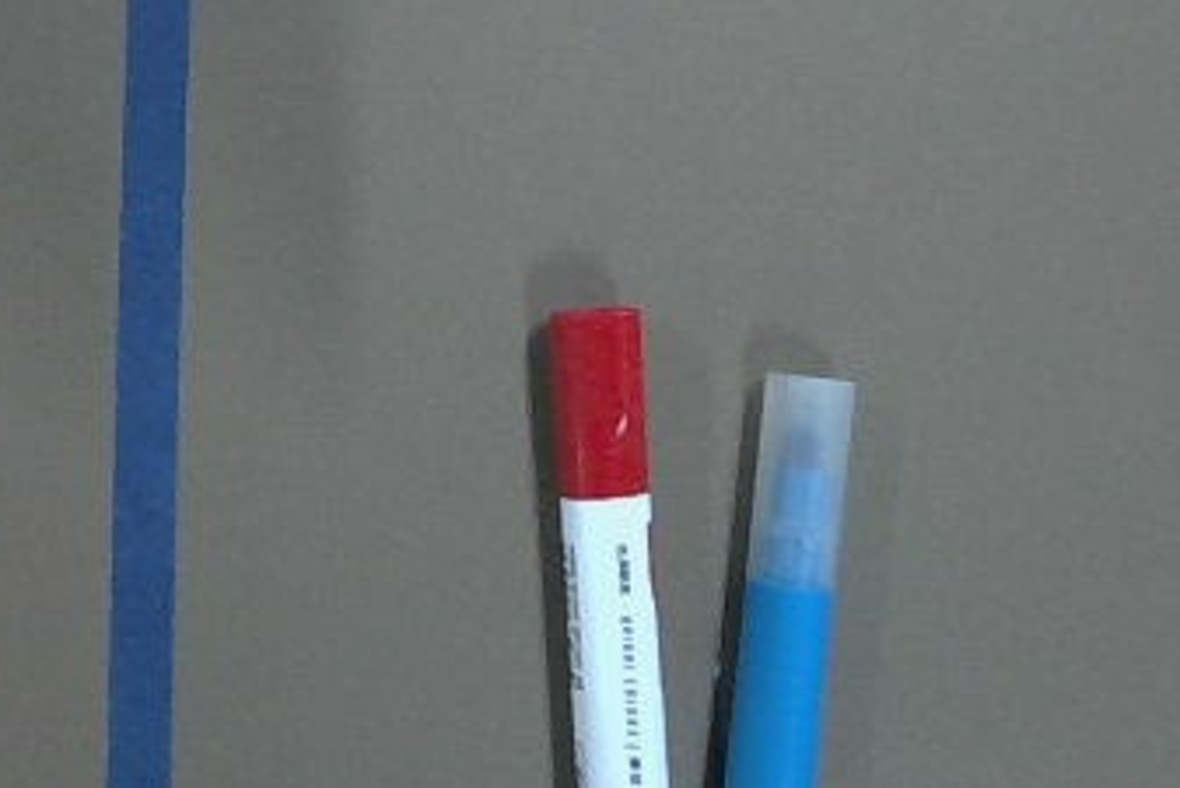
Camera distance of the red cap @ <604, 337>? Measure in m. It's roughly 0.266 m from the lens.
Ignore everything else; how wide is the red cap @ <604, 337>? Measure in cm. Just about 1.4 cm.
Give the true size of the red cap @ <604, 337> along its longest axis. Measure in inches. It's 1.2 in long.
